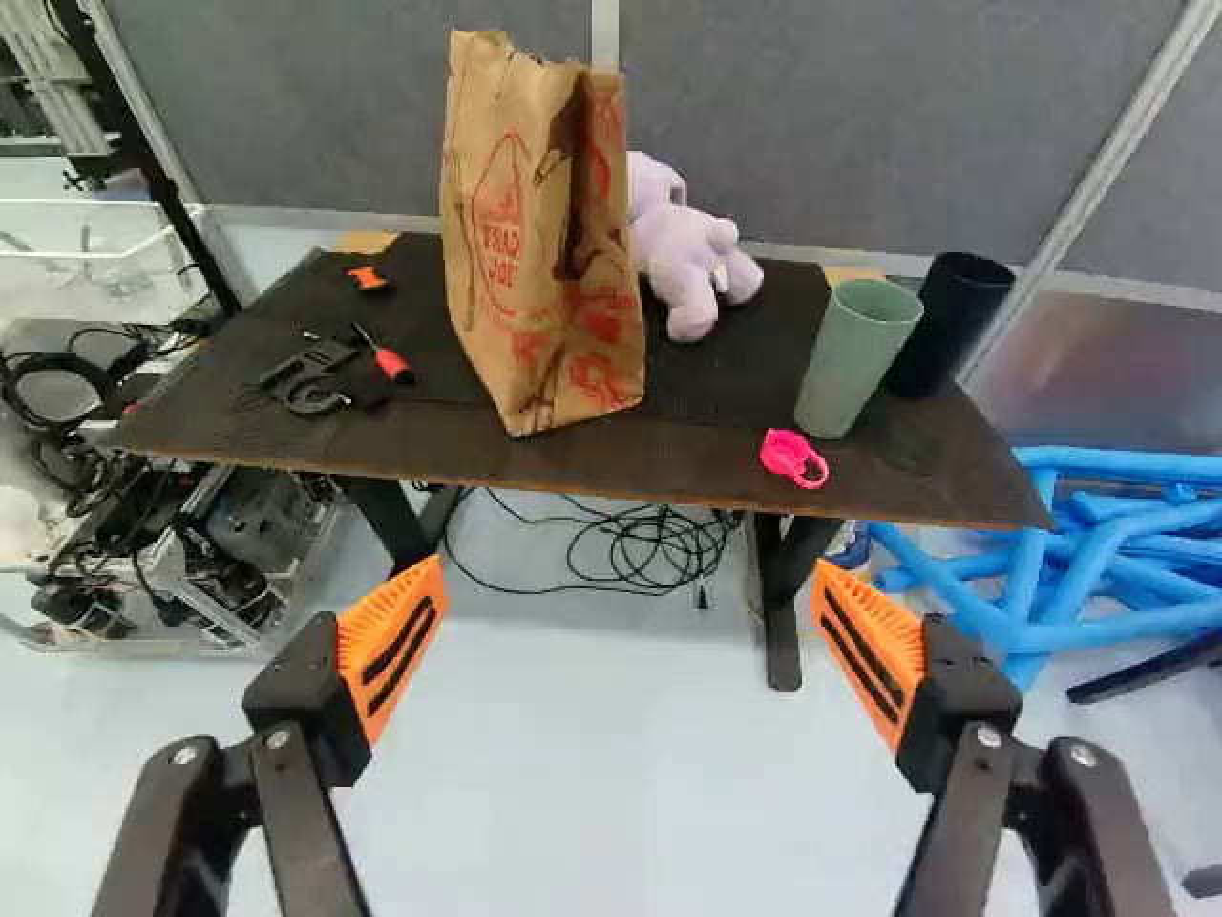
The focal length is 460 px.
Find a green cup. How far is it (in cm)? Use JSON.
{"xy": [854, 363], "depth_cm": 47.5}
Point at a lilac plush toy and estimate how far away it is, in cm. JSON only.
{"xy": [688, 256], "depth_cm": 65.2}
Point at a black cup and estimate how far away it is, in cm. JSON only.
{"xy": [948, 325], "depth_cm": 54.3}
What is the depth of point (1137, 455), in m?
1.137
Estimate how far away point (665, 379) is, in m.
0.632
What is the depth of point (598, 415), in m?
0.577
